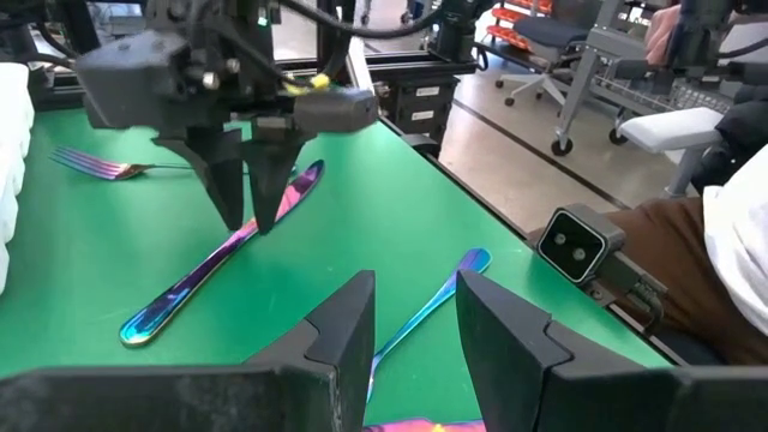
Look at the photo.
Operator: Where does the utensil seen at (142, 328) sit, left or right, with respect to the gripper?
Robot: Left.
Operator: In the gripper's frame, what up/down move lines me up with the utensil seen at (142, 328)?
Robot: 81mm down.
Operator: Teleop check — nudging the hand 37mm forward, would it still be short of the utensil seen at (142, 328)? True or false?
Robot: True.
